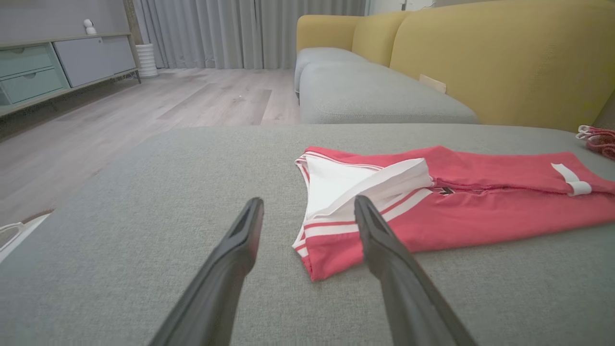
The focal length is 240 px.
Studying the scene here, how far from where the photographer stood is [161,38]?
325.4 cm

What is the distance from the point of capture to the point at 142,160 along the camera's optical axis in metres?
0.375

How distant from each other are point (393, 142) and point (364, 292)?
285 millimetres

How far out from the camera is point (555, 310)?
187 mm

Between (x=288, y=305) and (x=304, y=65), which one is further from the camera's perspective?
(x=304, y=65)

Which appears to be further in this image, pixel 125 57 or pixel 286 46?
pixel 286 46

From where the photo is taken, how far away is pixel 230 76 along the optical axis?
2.948 metres

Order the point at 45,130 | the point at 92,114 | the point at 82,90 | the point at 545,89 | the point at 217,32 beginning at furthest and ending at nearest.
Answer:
the point at 217,32
the point at 82,90
the point at 92,114
the point at 45,130
the point at 545,89

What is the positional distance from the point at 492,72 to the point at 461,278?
83.5cm

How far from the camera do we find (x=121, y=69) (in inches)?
87.91

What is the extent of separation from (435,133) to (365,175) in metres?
0.259

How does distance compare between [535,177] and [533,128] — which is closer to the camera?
[535,177]

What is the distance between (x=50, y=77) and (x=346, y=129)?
2.224 meters

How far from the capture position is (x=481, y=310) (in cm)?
18.7

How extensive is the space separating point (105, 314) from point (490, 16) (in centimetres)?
118.4

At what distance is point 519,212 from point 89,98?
115.16 inches

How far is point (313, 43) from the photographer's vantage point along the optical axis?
2629 millimetres

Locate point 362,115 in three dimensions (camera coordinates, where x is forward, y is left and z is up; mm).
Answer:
(703, -164, 203)

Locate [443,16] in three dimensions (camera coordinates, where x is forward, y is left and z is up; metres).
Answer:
(1.014, -0.610, 0.745)

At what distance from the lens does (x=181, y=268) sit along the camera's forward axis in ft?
0.683

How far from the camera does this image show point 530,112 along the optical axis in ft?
2.143

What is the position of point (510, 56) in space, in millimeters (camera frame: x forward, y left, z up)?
(672, -608, 378)

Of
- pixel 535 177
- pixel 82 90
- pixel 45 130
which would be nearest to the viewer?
pixel 535 177
